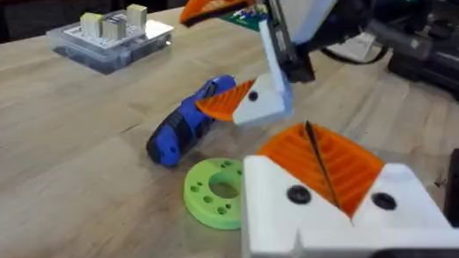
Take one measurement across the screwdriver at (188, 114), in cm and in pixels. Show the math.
True span: about 5.0 cm
Opposite edges: (178, 105), (206, 131)
Span in the image = sqrt((206 - 178)^2 + (131 - 105)^2) = 38 px
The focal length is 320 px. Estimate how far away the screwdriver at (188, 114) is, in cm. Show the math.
Distance = focal length * true span / span in the image = 320 * 5.0 / 38 = 42.1 cm
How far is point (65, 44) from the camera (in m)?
0.518
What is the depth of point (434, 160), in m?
0.492
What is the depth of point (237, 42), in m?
0.731
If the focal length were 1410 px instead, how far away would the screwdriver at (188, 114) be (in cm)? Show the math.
Distance = focal length * true span / span in the image = 1410 * 5.0 / 38 = 185.5 cm
